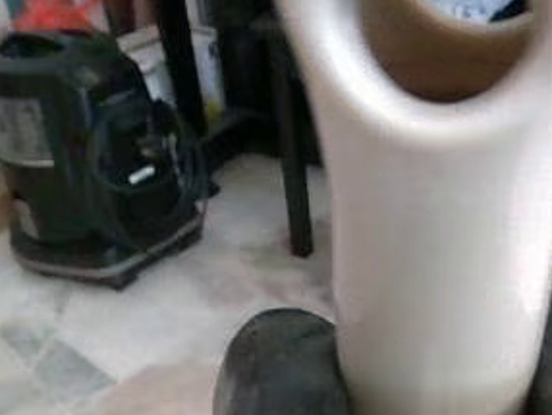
<question>please estimate depth for the spot at pixel (37, 112)</question>
<answer>around 51.9 inches</answer>
<question>For this image, determine the depth of the spot at pixel (392, 361).</question>
<answer>around 2.9 inches</answer>
<question>How far does the camera sit from the spot at pixel (425, 398)?</question>
<answer>around 2.9 inches</answer>
<question>The spot at pixel (529, 259) closer than 6 inches to the lens? (yes/no)</question>
<answer>yes</answer>
<question>Find the real distance, not the image one, between the spot at pixel (392, 361) and the spot at pixel (425, 398).</question>
<answer>around 0.2 inches</answer>
<question>Please report the distance between the lens and the spot at pixel (319, 122).</question>
<answer>around 2.6 inches</answer>
<question>What's the camera depth reading for the spot at pixel (375, 195)?</question>
<answer>around 2.6 inches</answer>
<question>Kindly provide the distance between the spot at pixel (375, 195) and the spot at pixel (344, 348).</question>
<answer>around 0.8 inches</answer>
